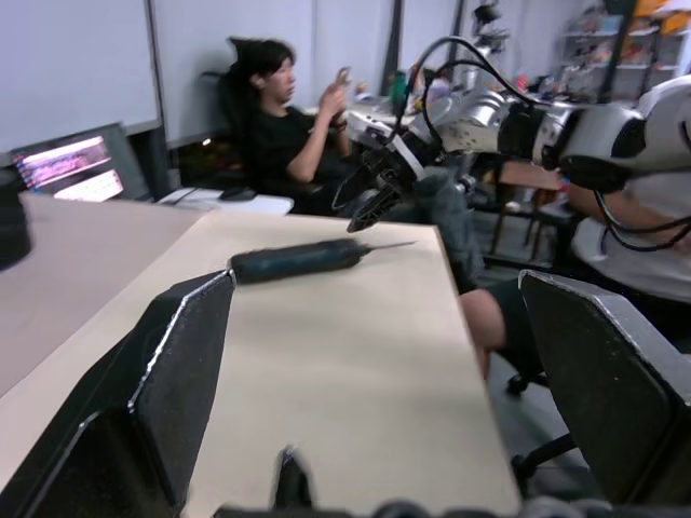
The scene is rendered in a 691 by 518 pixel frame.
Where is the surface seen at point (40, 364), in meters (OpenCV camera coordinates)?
(-0.268, 0.095, 0.375)

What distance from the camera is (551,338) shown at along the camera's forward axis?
8.9 cm

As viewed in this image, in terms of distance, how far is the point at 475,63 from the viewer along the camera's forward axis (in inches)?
17.80

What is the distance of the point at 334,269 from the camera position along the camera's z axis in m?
0.55

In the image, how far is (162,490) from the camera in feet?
0.22

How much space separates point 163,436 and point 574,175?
16.86 inches

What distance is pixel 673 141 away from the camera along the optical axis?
32.0 cm

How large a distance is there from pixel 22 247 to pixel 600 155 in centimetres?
64.0

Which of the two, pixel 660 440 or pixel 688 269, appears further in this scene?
pixel 688 269

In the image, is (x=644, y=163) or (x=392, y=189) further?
(x=392, y=189)

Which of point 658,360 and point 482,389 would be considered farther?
point 482,389

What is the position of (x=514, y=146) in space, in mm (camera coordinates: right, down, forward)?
(178, -116, 441)

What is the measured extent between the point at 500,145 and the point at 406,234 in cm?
25.0

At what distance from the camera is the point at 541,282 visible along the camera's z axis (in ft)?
0.30

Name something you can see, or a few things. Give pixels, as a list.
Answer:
- person (287, 119)

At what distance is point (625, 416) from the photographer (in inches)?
2.63

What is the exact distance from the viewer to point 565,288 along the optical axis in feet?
0.27

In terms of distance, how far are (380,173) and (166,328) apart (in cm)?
49.1
